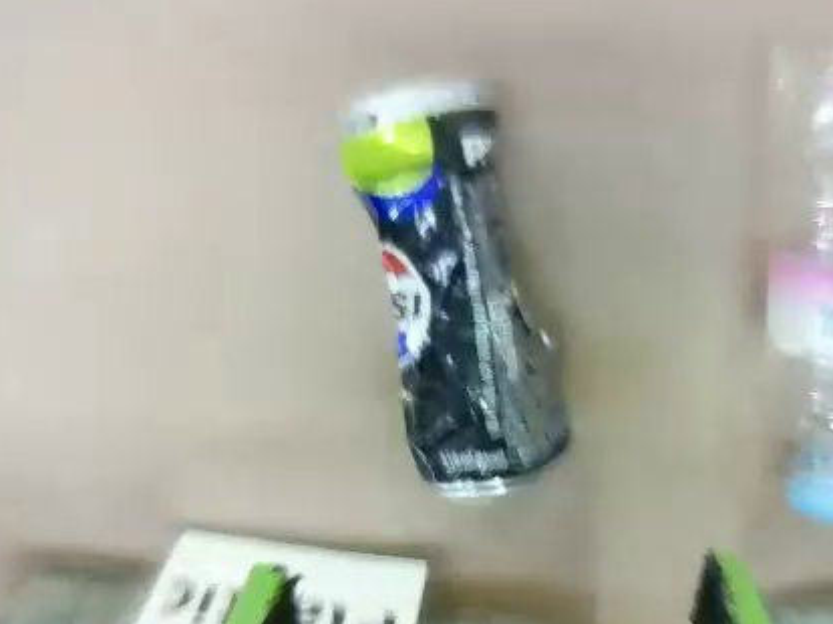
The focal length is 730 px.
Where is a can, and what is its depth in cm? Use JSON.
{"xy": [455, 310], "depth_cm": 22.6}
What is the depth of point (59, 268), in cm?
27.7
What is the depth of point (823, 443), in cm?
24.9
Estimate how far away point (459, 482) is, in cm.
23.8
